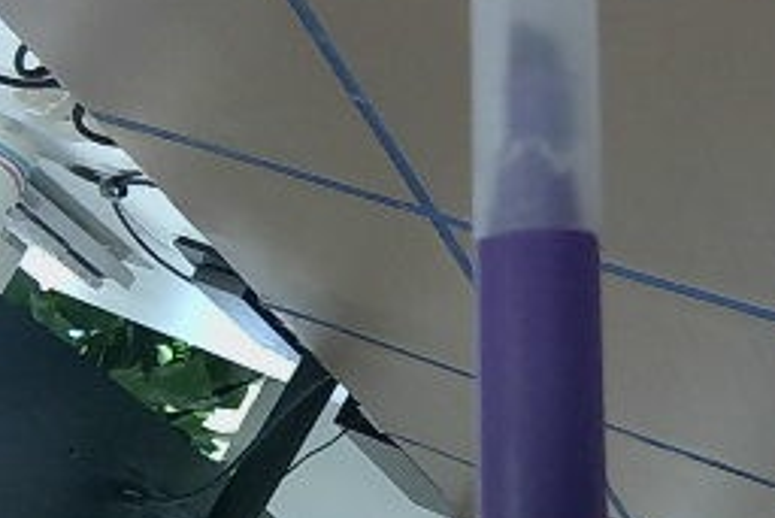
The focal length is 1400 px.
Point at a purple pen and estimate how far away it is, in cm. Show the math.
Location: (537, 74)
Edges: (480, 492), (604, 489)
Apparent size = √((604 − 480)² + (492 − 489)²) = 124 px
Physical size ≈ 1.4 cm
Distance from the camera = focal length × physical size / apparent size = 1400 × 1.4 / 124 = 15.8 cm
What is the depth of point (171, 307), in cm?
151.6
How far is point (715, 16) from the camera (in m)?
0.434
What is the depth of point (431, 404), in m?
1.049
